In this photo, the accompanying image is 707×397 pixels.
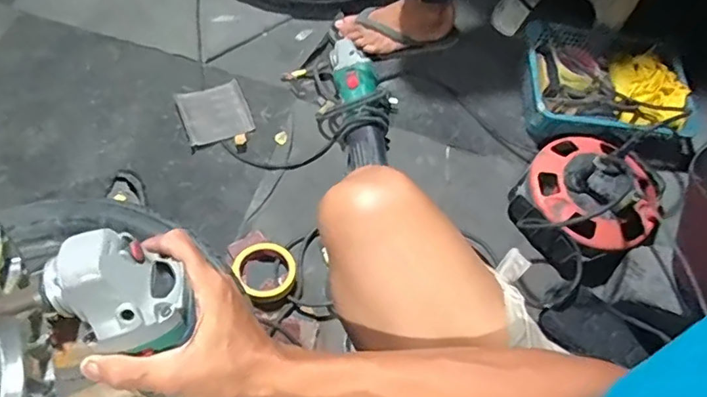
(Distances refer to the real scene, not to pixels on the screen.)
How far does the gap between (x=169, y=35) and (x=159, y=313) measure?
83.5 cm

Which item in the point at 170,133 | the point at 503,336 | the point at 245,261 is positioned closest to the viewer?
the point at 503,336

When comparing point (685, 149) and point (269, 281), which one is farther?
point (685, 149)

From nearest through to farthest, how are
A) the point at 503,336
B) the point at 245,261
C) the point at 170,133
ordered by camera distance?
1. the point at 503,336
2. the point at 245,261
3. the point at 170,133

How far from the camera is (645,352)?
2.613 ft

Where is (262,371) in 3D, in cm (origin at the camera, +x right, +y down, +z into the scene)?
(-6.5, 12.4, 36.6)

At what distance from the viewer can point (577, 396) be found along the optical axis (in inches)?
13.51

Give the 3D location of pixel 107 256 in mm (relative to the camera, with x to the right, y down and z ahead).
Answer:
(-160, 38, 327)

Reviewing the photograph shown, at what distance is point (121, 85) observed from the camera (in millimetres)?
957

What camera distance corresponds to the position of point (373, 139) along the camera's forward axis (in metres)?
0.897

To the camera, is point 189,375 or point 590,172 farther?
point 590,172

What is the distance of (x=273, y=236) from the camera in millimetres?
852

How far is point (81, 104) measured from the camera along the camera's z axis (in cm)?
93.1

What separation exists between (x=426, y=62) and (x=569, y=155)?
13.59 inches

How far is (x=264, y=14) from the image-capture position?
108.2cm

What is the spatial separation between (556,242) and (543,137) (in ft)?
0.721

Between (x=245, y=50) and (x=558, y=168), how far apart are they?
0.625 m

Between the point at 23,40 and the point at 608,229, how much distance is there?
1098mm

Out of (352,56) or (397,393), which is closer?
(397,393)

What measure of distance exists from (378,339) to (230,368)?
12.7cm

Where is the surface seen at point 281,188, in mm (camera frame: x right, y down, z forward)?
(-127, -17, 901)

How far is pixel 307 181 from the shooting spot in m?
0.918

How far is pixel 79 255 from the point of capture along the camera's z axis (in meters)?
0.323
